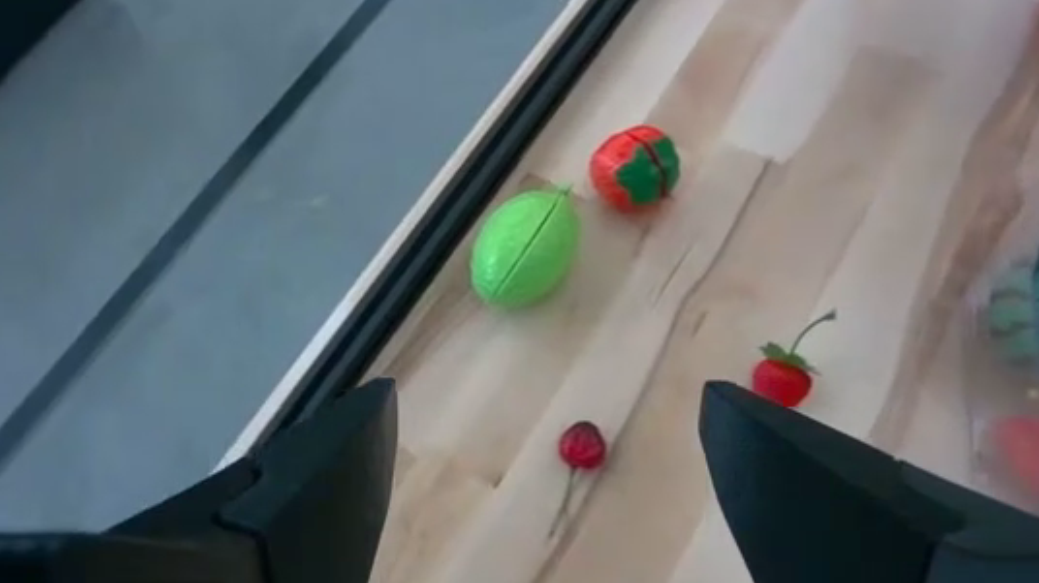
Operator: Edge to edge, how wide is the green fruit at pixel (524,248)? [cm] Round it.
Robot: roughly 5 cm
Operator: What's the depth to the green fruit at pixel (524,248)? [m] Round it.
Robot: roughly 0.31 m
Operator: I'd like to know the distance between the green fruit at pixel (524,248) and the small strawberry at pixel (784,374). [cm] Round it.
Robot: roughly 13 cm
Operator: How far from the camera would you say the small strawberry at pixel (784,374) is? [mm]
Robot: roughly 281 mm
